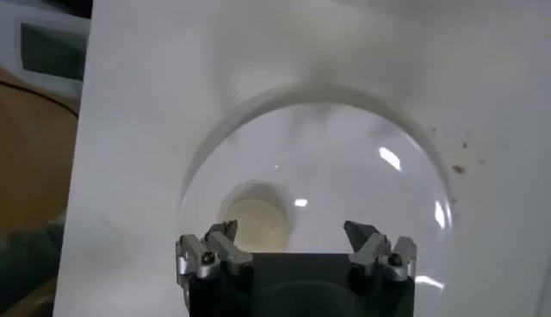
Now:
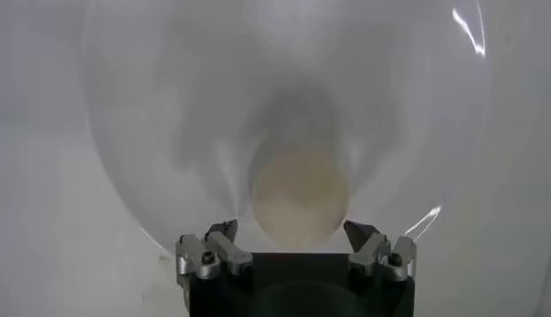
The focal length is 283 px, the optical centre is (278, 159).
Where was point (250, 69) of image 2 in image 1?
[281, 219]
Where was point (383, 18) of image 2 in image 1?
[377, 188]
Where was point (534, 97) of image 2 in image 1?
[498, 245]
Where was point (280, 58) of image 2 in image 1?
[302, 212]
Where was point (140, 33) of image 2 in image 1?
[213, 197]
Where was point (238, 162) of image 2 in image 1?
hidden
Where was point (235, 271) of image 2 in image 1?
on the gripper
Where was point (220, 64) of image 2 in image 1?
[262, 215]
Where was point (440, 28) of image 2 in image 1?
[420, 196]
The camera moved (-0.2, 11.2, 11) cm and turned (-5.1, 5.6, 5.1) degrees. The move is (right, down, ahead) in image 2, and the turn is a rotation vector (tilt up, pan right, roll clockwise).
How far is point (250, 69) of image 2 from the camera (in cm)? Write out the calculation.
In image 1: (281, 219)
Lens distortion: small
Corrected for the turn = (281, 219) rotated by (5.1, -5.6, -5.1) degrees = (258, 194)
Parallax in y = 194 - 69 = 125 px
Pixels from centre = 194 - 159 = 35 px
Depth = (focal length × move down - pixels from centre × move ahead) / parallax = (283 × 11.2 - 35 × 11) / 125 = (3169.6 - 385) / 125 = 2784.6 / 125 = 22.3 cm
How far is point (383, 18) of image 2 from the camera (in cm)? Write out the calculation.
In image 1: (377, 188)
Lens distortion: small
Corrected for the turn = (377, 188) rotated by (5.1, -5.6, -5.1) degrees = (348, 155)
Parallax in y = 155 - 18 = 137 px
Pixels from centre = 155 - 159 = -4 px
Depth = (focal length × move down - pixels from centre × move ahead) / parallax = (283 × 11.2 - (-4) × 11) / 137 = (3169.6 - (-44)) / 137 = 3213.6 / 137 = 23.5 cm
